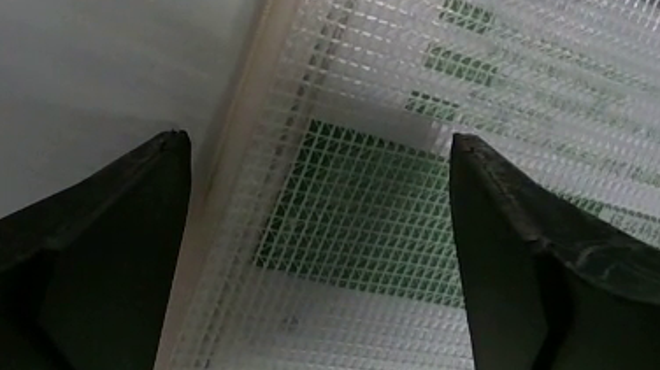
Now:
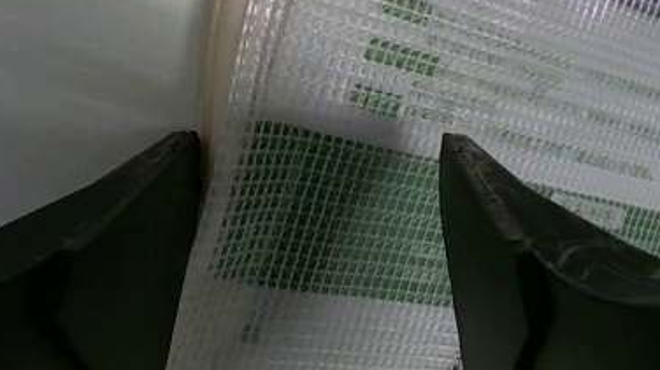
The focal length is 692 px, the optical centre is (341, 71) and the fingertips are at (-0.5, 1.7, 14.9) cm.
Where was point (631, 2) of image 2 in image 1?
out of view
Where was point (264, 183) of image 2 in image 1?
[307, 180]
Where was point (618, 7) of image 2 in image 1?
out of view
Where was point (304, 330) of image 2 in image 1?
[339, 324]
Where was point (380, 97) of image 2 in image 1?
[436, 105]
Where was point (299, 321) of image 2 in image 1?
[335, 315]
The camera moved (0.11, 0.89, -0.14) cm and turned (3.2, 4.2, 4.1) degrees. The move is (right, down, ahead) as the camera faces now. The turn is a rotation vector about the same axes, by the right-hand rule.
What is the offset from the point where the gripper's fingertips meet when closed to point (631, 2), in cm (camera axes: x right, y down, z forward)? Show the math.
In image 1: out of view, so can't triangulate
Estimated depth ≈ 18.2 cm
Right of the camera = (x - centre x) * depth / focal length = (631 - 341) * 18.2 / 692 = 7.6 cm
Down from the camera = (y - centre y) * depth / focal length = (2 - 71) * 18.2 / 692 = -1.8 cm
Offset = (right, down, depth) - fingertips = (7.6, -1.8, 18.2) - (-0.5, 1.7, 14.9) = (8.1, -3.5, 3.3) cm
Would closing now pinch that exact spot? no
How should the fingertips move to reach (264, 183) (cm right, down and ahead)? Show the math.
In image 1: (307, 180)
Lens distortion: small
Without the rotation = (307, 180) rotated by (-3.2, -4.2, -4.1) degrees = (265, 225)
Parallax in y = 225 - 183 = 42 px
Pixels from centre = 225 - 71 = 154 px
Depth = (focal length * move down - pixels from centre * move ahead) / parallax = (692 * 0.89 - 154 * (-0.14)) / 42 = (615.88 - (-21.56)) / 42 = 637.44 / 42 = 15.2 cm
Right of the camera = (x - centre x) * depth / focal length = (264 - 341) * 15.2 / 692 = -1.7 cm
Down from the camera = (y - centre y) * depth / focal length = (183 - 71) * 15.2 / 692 = 2.5 cm
Offset = (right, down, depth) - fingertips = (-1.7, 2.5, 15.2) - (-0.5, 1.7, 14.9) = (-1.2, 0.8, 0.3) cm
Would closing now pinch that exact spot? yes
